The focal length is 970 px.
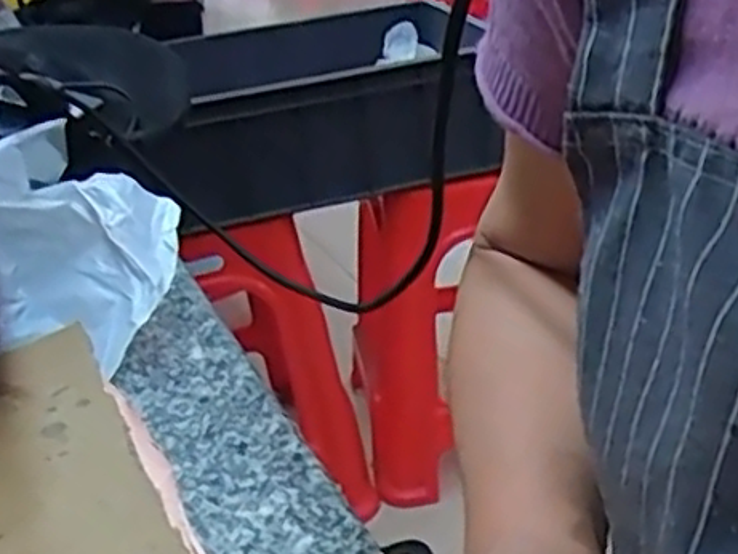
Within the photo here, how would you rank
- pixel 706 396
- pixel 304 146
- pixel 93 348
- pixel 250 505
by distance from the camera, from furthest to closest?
pixel 304 146 → pixel 93 348 → pixel 250 505 → pixel 706 396

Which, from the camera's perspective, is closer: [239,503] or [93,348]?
[239,503]

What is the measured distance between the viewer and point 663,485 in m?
0.213

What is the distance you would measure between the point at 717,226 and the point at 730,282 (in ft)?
0.046

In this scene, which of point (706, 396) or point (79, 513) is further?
point (79, 513)

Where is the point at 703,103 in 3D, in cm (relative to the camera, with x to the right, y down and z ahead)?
(7.5, -3.9, 22.0)

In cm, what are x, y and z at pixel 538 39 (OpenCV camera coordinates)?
(5.5, -7.7, 31.6)

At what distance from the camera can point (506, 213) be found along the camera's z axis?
402 millimetres

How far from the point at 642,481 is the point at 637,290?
1.80 inches

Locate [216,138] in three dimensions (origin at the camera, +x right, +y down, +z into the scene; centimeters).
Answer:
(-18.6, -16.9, 117.7)

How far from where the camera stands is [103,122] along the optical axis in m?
0.730

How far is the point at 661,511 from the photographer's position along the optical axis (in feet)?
0.704

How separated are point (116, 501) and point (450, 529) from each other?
3.826 feet

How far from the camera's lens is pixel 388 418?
148.4 cm

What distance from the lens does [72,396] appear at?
0.441 metres

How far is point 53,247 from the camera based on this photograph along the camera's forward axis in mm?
513

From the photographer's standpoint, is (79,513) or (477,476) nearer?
(477,476)

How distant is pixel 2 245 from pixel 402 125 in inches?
37.24

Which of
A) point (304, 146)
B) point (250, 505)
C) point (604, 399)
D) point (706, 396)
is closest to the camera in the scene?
point (706, 396)

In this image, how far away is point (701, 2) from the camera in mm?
224

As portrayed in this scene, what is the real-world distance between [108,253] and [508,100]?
0.242 metres

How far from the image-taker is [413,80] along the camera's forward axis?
4.067ft

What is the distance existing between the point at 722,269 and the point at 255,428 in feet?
0.815
